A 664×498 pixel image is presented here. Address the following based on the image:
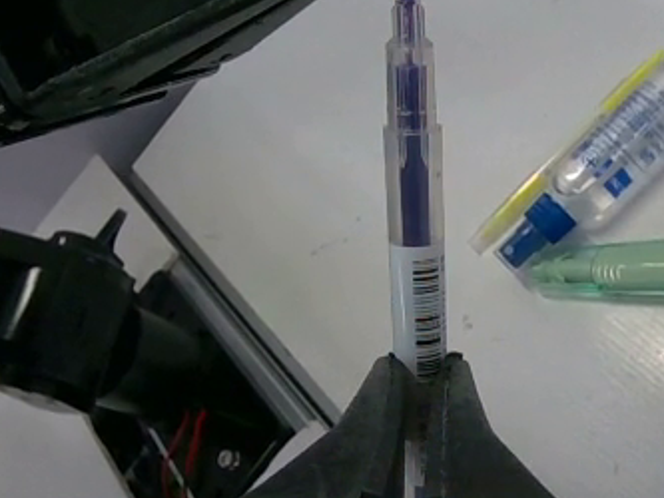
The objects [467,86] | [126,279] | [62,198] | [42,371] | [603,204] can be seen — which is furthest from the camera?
[62,198]

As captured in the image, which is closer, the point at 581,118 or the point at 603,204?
the point at 603,204

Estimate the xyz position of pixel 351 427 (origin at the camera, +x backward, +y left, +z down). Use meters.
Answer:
(-0.106, -0.003, 0.024)

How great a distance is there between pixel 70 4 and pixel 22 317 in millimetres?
292

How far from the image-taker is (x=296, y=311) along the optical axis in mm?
492

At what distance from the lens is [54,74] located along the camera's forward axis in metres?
0.147

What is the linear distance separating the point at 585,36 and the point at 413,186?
35.1 centimetres

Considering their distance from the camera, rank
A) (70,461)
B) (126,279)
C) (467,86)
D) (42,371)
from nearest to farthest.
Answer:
(42,371) < (126,279) < (467,86) < (70,461)

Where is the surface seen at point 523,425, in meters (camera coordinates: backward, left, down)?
(-0.357, -0.090, 0.083)

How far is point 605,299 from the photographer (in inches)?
14.07

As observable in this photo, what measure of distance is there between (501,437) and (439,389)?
255mm

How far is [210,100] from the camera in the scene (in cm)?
66.8

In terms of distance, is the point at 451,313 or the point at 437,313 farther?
the point at 451,313

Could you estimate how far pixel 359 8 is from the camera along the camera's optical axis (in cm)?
59.0

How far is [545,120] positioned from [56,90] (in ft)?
1.093

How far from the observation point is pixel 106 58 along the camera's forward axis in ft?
0.457

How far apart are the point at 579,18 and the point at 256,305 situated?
26.7cm

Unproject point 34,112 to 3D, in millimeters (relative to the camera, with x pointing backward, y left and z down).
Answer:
(-148, 51, -24)

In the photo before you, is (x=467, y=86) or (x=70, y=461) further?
(x=70, y=461)

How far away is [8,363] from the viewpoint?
40.3 cm

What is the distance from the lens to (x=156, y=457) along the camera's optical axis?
50.6 centimetres

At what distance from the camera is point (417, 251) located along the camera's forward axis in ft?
0.440

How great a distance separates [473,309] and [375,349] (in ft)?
0.208
